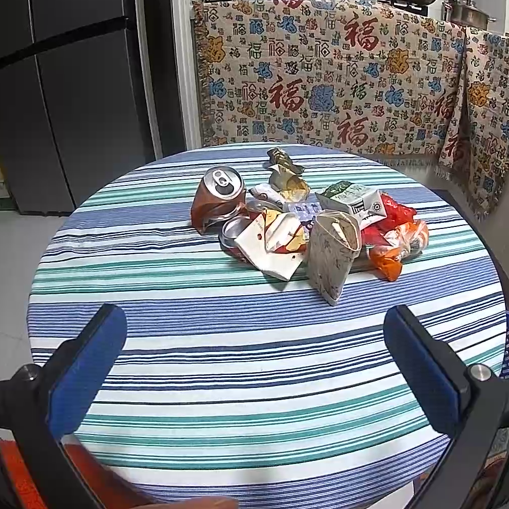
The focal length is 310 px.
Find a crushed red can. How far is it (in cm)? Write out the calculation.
Location: (218, 198)
Edge pixels: (189, 211), (242, 180)
Apparent span = √((242 − 189)² + (211 − 180)²) = 61 px
True span ≈ 8.2 cm
Depth = focal length × true span / apparent span = 310 × 8.2 / 61 = 41.7 cm
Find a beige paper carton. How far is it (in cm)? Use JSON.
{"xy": [332, 256], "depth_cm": 29.3}
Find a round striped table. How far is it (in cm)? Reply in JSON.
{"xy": [208, 350], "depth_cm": 26.7}
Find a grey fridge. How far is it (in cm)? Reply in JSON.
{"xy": [56, 40], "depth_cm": 81.2}
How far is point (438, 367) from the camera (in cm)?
6.6
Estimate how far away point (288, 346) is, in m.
0.27
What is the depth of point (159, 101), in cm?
94.2
